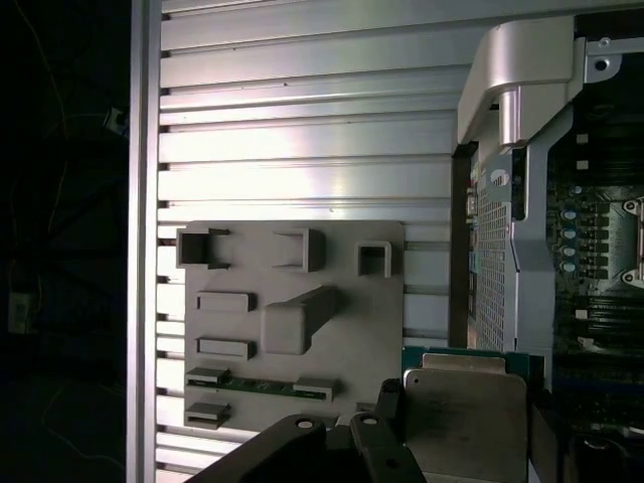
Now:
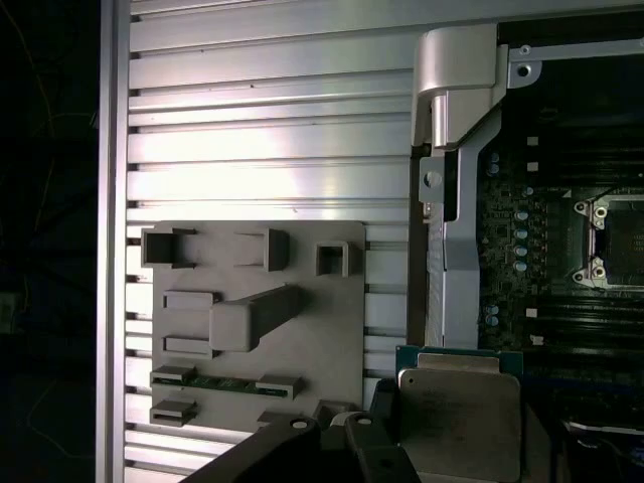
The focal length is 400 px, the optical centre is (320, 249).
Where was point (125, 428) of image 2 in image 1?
[156, 430]
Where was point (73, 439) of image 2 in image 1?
[87, 439]
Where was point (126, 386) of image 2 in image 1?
[157, 388]
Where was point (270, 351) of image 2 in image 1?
[306, 353]
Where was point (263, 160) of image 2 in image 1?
[298, 159]
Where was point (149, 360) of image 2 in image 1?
[181, 362]
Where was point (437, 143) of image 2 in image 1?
[505, 140]
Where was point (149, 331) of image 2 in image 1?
[181, 332]
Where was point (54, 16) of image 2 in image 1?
[68, 17]
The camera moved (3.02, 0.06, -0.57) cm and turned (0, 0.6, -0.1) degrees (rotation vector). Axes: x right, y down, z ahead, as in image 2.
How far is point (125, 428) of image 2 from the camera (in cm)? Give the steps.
Same point in image 1: (156, 430)
Lens distortion: small
With the camera's turn undone = (156, 430) rotated by (0, -0.6, 0.1) degrees = (151, 430)
Parallax in x = 151 - 125 = 26 px
Pixels from centre = 151 - 320 = -169 px
Depth = (focal length · move right - pixels from centre · move ahead) / parallax = (400 · 3.02 - (-169) · (-0.57)) / 26 = (1208 - 96.33) / 26 = 1111.67 / 26 = 42.8 cm
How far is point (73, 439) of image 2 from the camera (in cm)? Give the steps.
Same point in image 1: (87, 439)
Lens distortion: small
With the camera's turn undone = (87, 439) rotated by (0, -0.6, 0.1) degrees = (81, 440)
Parallax in x = 81 - 73 = 8 px, too small to triangulate
Estimated depth ≈ 135.3 cm
